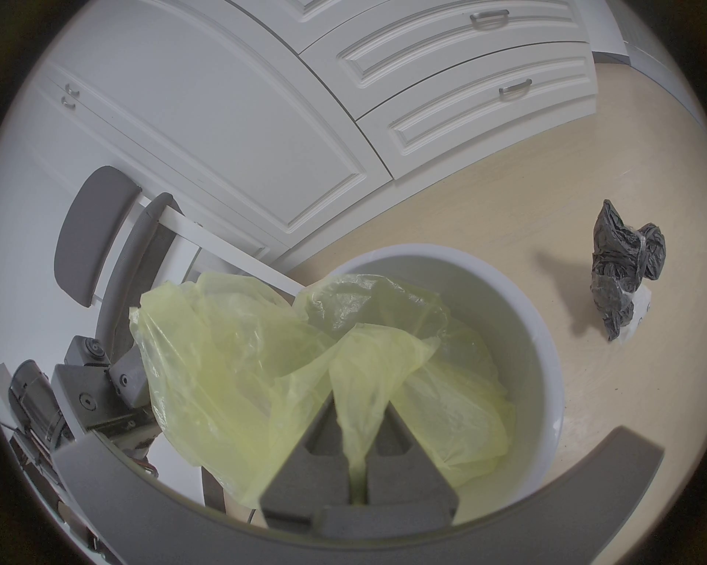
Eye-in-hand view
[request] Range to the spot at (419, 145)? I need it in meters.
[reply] 0.384 m.
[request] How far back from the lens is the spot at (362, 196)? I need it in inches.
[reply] 19.6 in.
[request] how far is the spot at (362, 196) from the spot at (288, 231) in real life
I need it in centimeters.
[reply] 25.3 cm.
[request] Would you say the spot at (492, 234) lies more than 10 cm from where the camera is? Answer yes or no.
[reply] Yes.
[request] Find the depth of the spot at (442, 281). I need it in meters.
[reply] 0.142 m.
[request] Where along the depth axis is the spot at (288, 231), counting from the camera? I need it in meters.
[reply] 0.574 m.
